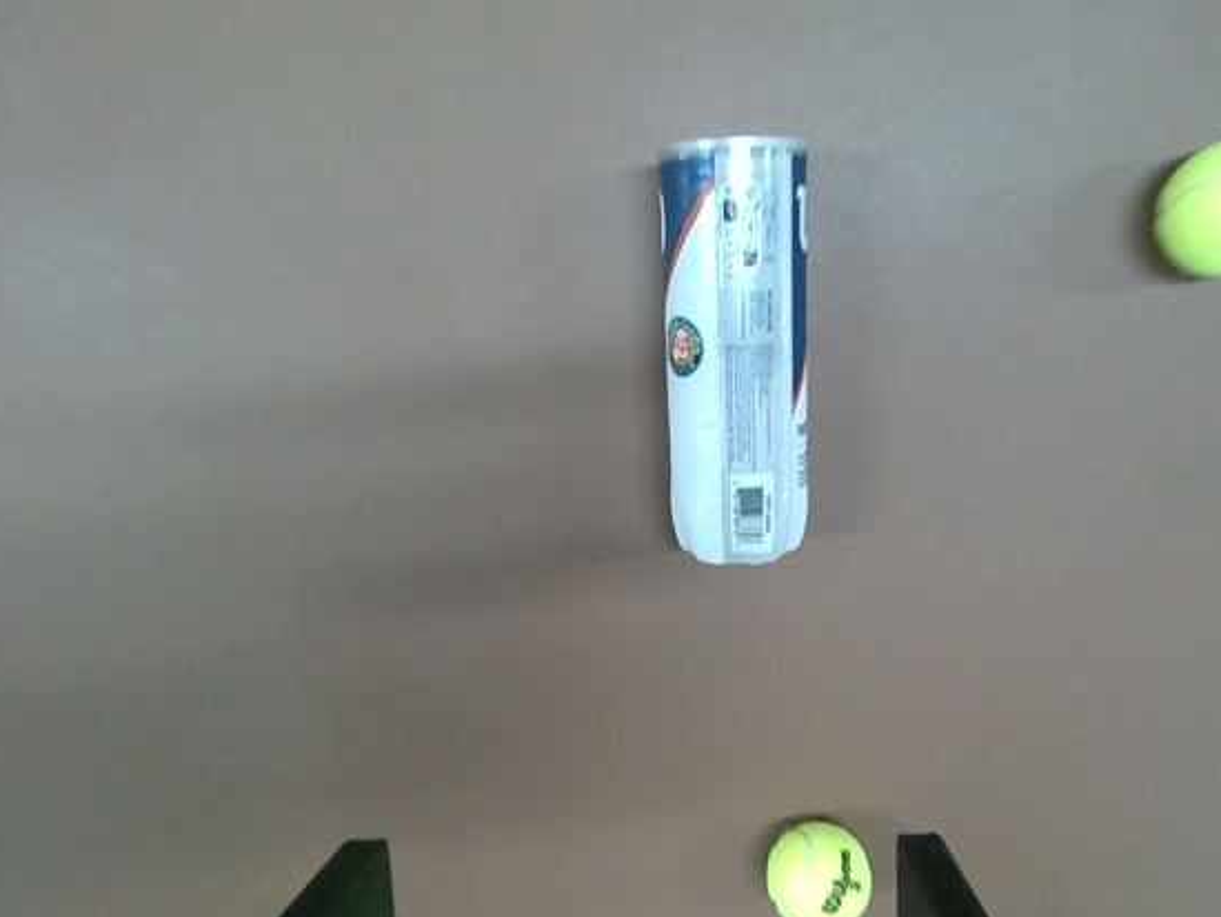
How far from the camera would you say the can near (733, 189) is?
Close to 40.1 cm.
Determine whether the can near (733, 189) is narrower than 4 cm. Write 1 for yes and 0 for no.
0
